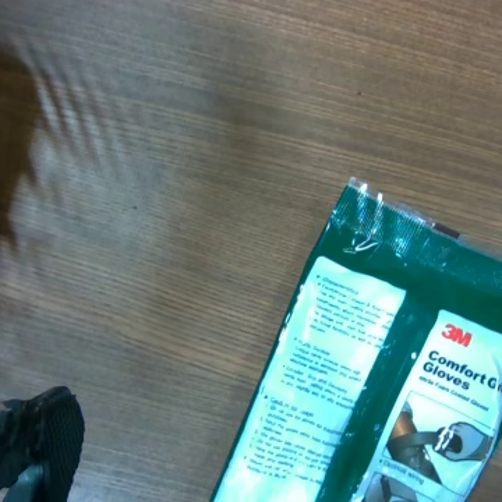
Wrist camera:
How far forward until the jaws are level with the packet @ (420, 321)? In inches, please. Estimated 5.1 inches.
Need the left-right offset of the packet @ (420, 321) wrt the fingertips. In inches, please. 2.2 inches to the right, more or less.
